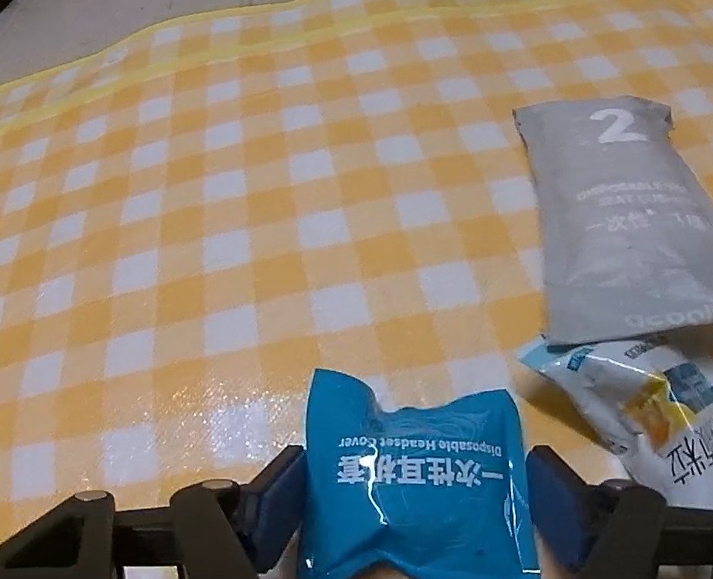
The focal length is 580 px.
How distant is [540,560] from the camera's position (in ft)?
0.436

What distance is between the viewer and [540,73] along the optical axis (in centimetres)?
27.8

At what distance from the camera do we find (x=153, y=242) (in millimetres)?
234

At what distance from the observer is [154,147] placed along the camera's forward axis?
0.906ft

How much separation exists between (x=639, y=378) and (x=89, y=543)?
0.136 m

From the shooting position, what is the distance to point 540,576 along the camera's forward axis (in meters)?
0.127

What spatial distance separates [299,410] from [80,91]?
0.273 m

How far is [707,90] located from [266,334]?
25.3 cm

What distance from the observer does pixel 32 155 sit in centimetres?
29.2

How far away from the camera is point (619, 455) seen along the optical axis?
155mm

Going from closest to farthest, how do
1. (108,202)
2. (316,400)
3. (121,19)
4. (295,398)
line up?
(316,400), (295,398), (108,202), (121,19)

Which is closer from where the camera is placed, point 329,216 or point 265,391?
point 265,391

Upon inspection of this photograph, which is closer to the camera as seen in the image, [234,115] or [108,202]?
[108,202]

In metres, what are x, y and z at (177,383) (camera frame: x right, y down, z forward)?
(-0.061, 0.031, 0.189)

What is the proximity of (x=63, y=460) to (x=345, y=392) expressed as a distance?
0.345ft

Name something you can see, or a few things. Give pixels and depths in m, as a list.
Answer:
- blue pouch (417, 484): 0.134 m

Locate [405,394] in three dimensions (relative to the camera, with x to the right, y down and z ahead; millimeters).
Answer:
(15, 33, 177)

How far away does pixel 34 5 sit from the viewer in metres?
0.492
